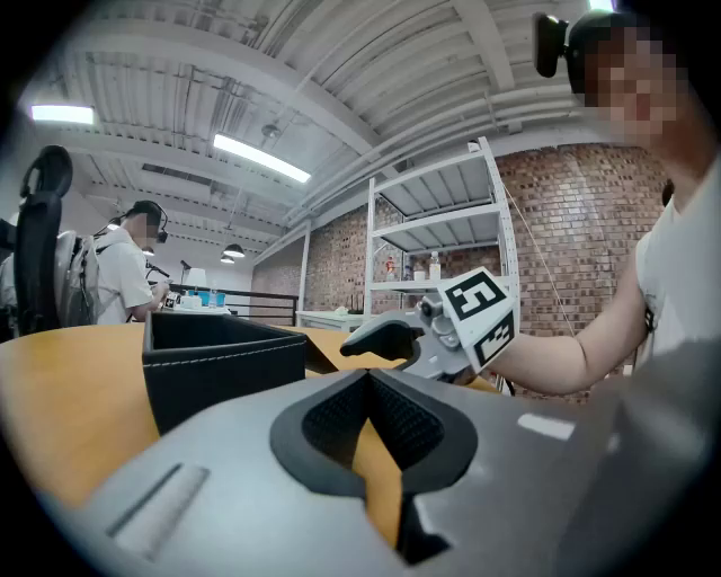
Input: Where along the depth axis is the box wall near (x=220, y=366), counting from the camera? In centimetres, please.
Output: 10.9 centimetres.
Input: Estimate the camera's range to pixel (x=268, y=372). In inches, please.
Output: 5.9 inches.
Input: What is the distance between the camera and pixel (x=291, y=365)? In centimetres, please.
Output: 17.4 centimetres.
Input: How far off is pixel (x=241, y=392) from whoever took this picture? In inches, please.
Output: 4.8 inches.
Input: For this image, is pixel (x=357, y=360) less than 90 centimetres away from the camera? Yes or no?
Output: Yes.
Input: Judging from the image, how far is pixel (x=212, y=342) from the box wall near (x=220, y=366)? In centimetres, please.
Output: 28.6 centimetres.
